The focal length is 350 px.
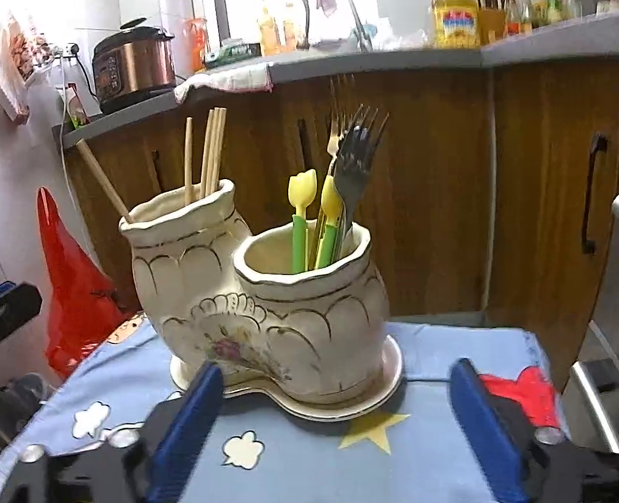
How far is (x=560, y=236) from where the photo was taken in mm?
436

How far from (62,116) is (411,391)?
3.875ft

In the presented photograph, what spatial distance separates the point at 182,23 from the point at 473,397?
165.9 cm

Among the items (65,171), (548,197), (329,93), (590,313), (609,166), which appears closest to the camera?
(609,166)

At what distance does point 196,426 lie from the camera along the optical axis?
0.083 meters

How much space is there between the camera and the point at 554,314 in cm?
46.2

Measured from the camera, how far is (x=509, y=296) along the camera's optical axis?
2.309 feet

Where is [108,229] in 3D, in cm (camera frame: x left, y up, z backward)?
(63.6, 7.7, -98.6)

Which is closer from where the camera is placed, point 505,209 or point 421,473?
point 421,473

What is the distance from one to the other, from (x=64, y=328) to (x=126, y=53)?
0.806m

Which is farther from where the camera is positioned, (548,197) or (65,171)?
(65,171)

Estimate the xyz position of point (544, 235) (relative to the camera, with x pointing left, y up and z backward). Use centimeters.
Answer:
(-38.9, 3.4, -49.5)

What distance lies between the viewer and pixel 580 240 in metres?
0.373

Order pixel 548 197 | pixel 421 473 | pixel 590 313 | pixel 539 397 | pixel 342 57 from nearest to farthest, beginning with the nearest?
pixel 421 473
pixel 539 397
pixel 590 313
pixel 548 197
pixel 342 57

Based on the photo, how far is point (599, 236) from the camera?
32.1 centimetres

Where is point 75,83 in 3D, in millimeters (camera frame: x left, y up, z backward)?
(792, 575, -897)

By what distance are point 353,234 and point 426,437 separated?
138 mm

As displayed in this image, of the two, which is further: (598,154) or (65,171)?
(65,171)

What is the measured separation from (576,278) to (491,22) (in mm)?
927

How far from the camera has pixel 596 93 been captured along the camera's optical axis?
0.278 m

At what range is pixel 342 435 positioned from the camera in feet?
0.685

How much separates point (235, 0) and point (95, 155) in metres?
0.932

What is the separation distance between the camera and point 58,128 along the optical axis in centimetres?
84.3
